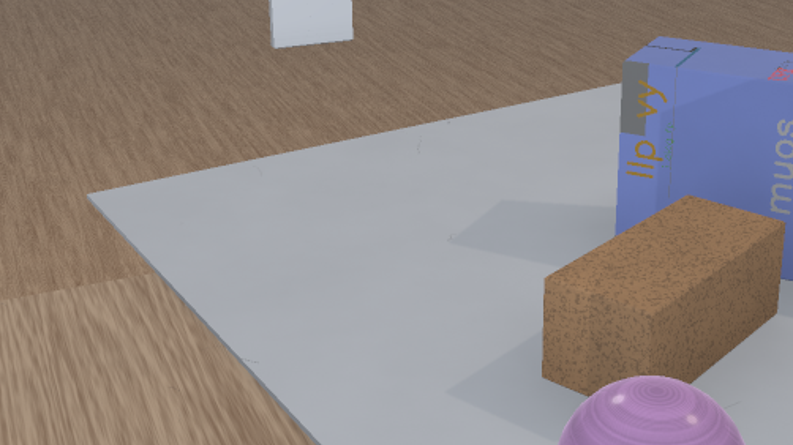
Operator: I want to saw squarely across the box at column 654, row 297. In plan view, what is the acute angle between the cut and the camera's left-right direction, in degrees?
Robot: 44 degrees
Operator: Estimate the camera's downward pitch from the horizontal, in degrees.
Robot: 24 degrees
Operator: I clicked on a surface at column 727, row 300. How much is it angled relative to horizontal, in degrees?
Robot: 90 degrees
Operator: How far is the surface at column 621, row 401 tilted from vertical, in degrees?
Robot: 67 degrees
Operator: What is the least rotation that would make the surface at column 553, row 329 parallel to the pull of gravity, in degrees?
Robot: 0 degrees
